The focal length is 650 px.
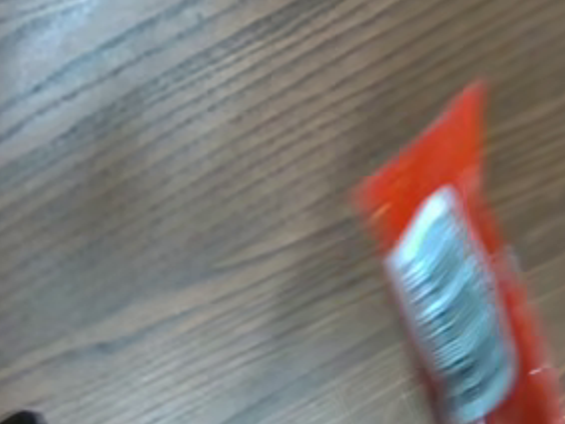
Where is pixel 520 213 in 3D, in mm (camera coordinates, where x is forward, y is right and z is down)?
(356, 134, 1)

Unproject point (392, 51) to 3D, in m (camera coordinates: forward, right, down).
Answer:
(0.309, 0.053, -0.077)

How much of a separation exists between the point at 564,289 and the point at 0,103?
12.42 inches

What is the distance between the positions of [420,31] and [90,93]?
156 millimetres

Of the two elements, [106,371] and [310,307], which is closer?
[106,371]

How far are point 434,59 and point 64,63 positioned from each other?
0.561ft

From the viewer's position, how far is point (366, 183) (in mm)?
316

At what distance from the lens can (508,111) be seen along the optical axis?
13.43 inches

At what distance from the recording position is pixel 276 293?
0.31 meters

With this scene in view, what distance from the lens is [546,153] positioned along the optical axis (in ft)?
1.17

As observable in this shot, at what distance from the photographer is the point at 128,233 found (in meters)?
0.28

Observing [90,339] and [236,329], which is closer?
[90,339]

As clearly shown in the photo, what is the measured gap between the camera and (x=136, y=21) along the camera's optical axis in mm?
264

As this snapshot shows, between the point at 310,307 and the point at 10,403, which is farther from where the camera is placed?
the point at 310,307

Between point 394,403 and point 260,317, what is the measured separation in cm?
9.7

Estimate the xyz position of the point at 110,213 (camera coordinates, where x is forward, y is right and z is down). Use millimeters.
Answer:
(273, -70, 0)

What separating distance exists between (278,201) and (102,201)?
0.252 ft

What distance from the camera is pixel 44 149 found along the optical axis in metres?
0.26

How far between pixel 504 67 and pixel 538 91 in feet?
0.09

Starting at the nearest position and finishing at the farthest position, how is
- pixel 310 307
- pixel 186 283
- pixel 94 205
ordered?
pixel 94 205 → pixel 186 283 → pixel 310 307

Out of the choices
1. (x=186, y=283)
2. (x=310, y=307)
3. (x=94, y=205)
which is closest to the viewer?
(x=94, y=205)

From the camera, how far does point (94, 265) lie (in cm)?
27.4

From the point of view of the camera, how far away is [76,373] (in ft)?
0.91
